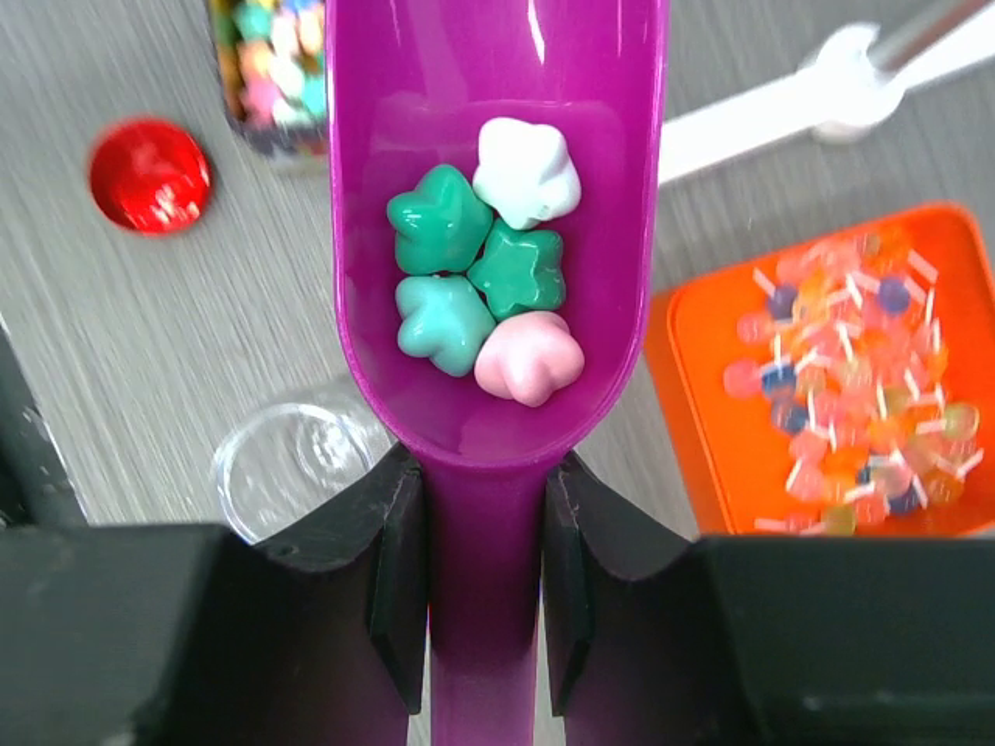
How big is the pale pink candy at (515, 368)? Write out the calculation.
True span ≈ 2.1 cm
Opposite edges: (485, 390), (568, 330)
Span in pixels = √((568 - 485)² + (390 - 330)²) = 102 px
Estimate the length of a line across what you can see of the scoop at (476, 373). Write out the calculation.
True span ≈ 5.1 cm
Opposite edges: (353, 373), (630, 373)
Span in pixels = 630 - 353 = 277 px
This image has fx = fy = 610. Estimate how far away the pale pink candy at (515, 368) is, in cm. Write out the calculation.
Depth = focal length × true span / span in pixels = 610 × 2.1 / 102 = 12.6 cm
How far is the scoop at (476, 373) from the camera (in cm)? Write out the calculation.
Depth = focal length × true span / span in pixels = 610 × 5.1 / 277 = 11.2 cm
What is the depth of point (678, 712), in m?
0.045
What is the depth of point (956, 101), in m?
0.391
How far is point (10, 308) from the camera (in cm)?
34.4
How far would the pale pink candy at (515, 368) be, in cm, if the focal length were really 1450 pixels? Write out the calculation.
Depth = focal length × true span / span in pixels = 1450 × 2.1 / 102 = 29.9 cm
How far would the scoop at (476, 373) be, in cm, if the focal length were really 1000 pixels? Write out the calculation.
Depth = focal length × true span / span in pixels = 1000 × 5.1 / 277 = 18.4 cm
